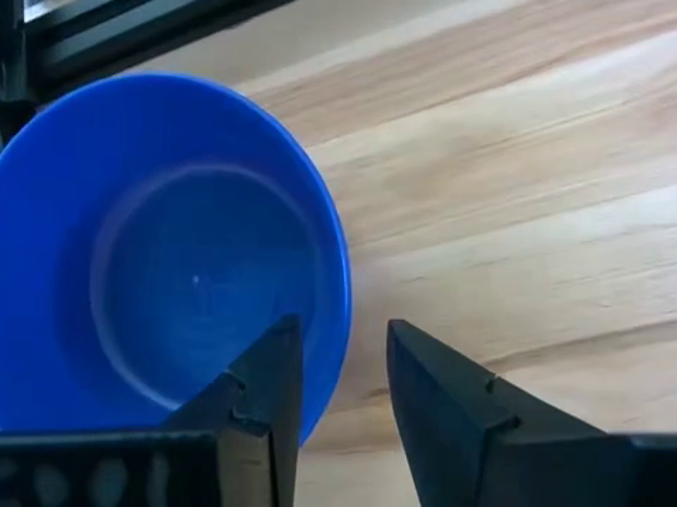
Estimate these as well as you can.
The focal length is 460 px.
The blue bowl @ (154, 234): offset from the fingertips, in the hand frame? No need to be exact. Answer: 3 inches left / 0 inches up / 3 inches forward
